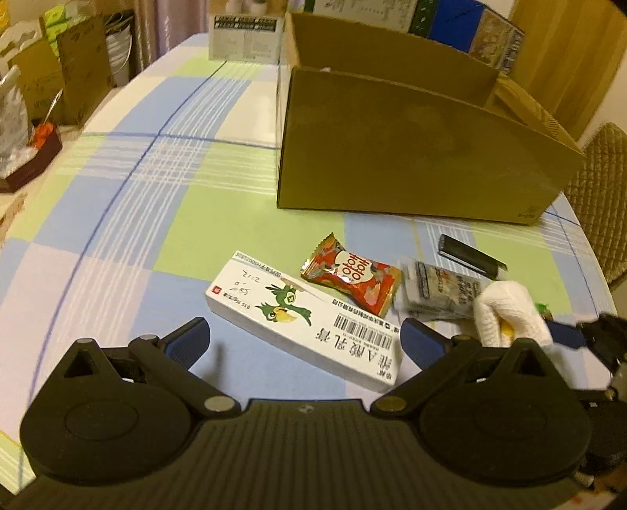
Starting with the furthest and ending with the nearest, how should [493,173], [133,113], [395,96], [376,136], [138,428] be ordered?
[133,113], [493,173], [376,136], [395,96], [138,428]

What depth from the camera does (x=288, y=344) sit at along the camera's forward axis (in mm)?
170

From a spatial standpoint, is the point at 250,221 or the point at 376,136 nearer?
the point at 376,136

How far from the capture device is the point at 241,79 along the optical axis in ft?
1.307

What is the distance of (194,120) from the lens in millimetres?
320

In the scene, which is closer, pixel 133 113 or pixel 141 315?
pixel 141 315

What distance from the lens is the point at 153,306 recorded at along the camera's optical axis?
7.26 inches

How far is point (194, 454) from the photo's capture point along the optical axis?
43 mm

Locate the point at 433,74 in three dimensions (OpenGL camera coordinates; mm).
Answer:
(183, 251, -338)

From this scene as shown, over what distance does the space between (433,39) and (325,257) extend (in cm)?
49.4

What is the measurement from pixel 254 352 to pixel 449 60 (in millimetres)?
433

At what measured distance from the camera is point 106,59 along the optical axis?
2.782 ft

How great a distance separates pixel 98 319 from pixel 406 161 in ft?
0.864

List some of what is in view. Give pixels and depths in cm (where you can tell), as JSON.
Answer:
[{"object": "checked tablecloth", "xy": [157, 219], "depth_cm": 22.9}, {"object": "red snack packet", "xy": [353, 275], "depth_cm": 20.7}, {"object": "quilted chair", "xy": [603, 203]}, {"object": "long white carton", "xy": [305, 317], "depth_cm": 17.1}, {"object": "black lighter", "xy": [470, 257], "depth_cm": 24.7}, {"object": "grey packet", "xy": [443, 290], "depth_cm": 19.8}]

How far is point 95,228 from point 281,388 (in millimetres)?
208

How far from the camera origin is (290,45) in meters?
0.187

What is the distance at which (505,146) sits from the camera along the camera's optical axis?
0.197 metres

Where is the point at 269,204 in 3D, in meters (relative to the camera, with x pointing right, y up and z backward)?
(-0.033, 0.039, -0.256)
